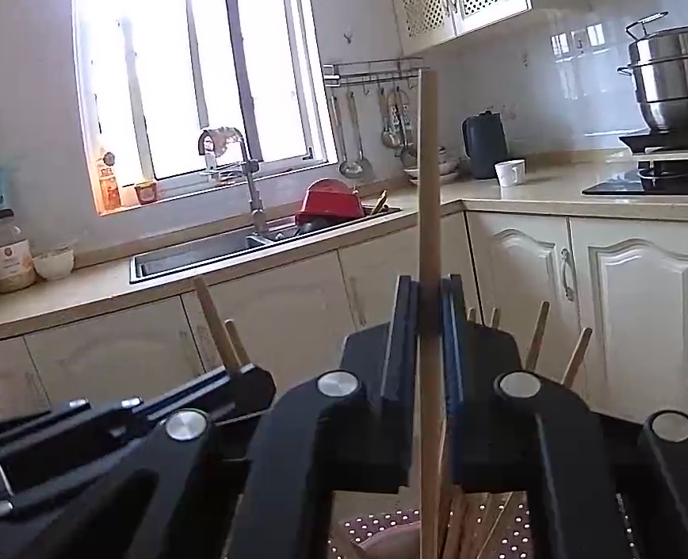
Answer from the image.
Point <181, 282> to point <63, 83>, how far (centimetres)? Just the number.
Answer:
87.2
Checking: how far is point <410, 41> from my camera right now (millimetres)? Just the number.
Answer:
1805
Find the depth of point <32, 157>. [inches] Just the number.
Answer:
53.1
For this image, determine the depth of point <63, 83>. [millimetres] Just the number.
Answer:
1353
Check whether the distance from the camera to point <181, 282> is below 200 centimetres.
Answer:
yes
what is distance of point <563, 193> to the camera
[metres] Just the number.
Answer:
1.159
